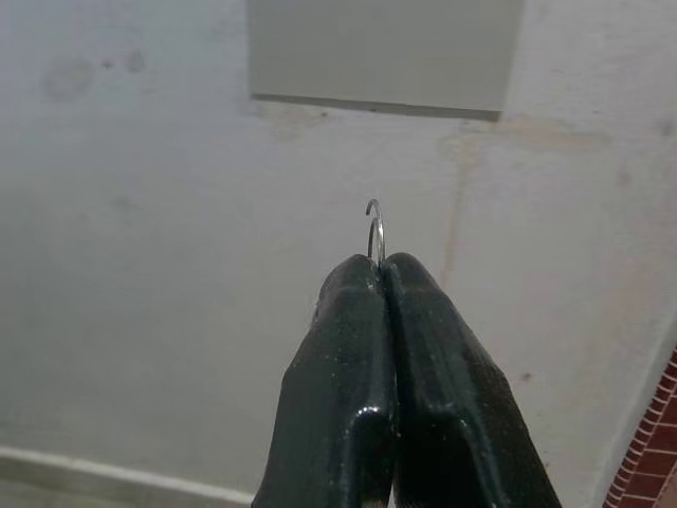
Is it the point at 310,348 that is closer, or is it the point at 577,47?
the point at 310,348

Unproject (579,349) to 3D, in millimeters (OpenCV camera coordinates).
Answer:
(346, 148, 608)

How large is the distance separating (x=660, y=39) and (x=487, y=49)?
172 mm

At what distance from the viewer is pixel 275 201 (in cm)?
58.5

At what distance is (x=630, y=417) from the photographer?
645 mm

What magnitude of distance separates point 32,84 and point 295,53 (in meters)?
0.36

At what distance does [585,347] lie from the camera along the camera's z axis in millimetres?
606

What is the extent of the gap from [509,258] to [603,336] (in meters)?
0.18

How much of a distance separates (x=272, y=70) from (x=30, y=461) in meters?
0.95

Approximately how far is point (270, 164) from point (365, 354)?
0.53 metres

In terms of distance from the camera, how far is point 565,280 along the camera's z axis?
0.57 m

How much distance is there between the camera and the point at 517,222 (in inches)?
21.47

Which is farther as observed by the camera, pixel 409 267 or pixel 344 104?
pixel 344 104

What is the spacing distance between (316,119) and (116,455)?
793 millimetres

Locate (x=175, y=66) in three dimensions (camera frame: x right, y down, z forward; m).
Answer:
(-0.199, -0.222, 0.531)

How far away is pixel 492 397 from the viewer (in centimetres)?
6.0

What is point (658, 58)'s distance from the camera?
1.482 feet

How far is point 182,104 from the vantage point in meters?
0.55

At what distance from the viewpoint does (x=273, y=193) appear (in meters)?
0.58

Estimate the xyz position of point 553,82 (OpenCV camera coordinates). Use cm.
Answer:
(24.1, -18.1, 47.4)

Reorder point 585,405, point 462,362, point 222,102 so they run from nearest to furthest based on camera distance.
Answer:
point 462,362, point 222,102, point 585,405

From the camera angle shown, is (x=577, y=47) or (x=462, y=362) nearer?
(x=462, y=362)

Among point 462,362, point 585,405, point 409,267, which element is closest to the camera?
point 462,362
